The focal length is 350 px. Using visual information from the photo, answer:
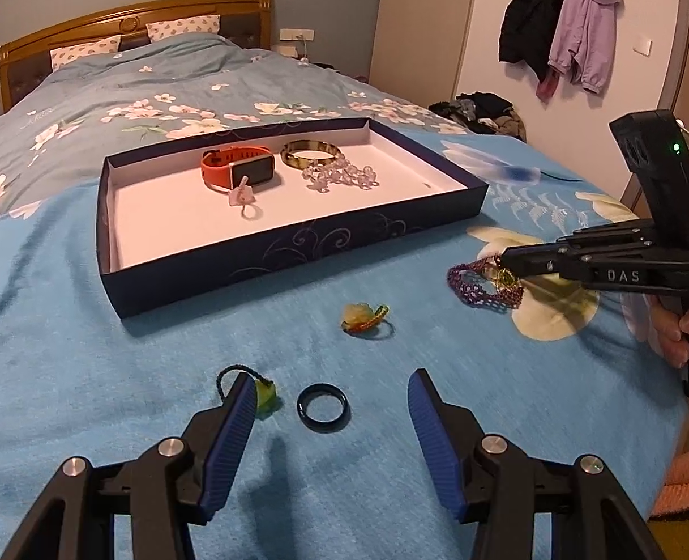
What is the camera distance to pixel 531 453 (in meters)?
0.135

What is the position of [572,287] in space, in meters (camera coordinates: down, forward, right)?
(0.004, 0.239, 0.185)

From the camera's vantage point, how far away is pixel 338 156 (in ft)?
1.063

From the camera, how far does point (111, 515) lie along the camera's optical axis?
0.189 feet

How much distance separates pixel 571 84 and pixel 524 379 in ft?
5.695

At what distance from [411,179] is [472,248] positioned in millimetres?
113

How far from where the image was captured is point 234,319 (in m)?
0.176

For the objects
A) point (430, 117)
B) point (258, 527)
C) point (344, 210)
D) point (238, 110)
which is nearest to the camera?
point (258, 527)

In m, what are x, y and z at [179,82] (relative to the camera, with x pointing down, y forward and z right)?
(-0.724, 1.018, -0.590)

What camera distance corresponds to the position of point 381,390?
0.157 meters

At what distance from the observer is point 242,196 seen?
260 millimetres

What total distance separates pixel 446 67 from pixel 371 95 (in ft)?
3.919

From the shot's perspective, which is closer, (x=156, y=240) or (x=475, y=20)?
(x=156, y=240)

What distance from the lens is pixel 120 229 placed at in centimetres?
22.1

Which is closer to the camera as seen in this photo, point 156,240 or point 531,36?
point 156,240

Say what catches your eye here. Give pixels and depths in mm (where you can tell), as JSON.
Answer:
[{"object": "pink ring", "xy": [243, 200]}, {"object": "clear bead bracelet", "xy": [339, 178]}, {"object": "black ring", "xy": [324, 404]}, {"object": "yellow-green ring", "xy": [365, 317]}, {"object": "dark blue tray", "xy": [306, 259], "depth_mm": 216}, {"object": "orange watch", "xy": [238, 166], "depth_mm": 261}]

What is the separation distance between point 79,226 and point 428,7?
7.916ft

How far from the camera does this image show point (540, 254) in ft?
0.686
